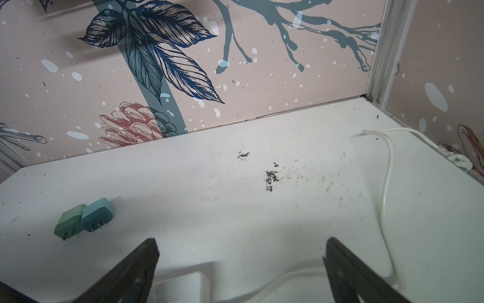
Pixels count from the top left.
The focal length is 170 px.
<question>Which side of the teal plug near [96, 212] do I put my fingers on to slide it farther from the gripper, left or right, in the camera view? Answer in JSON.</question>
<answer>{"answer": "right"}</answer>
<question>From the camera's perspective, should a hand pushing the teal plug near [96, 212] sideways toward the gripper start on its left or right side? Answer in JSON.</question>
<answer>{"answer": "left"}</answer>
